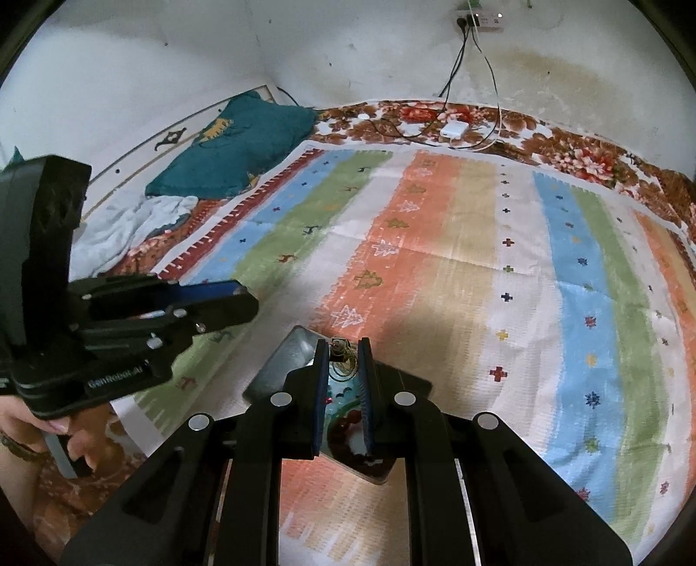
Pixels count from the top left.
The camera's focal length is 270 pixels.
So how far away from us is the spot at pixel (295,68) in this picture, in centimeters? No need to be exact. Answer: 93 centimeters.
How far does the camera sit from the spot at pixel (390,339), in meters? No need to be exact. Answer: 0.30 meters.
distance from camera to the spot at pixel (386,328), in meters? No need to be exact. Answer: 0.31 meters.
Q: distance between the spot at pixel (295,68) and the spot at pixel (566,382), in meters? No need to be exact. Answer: 1.41 meters.
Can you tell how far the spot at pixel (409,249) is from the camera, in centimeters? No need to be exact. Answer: 40 centimeters.
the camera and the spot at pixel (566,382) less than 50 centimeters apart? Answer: Yes.
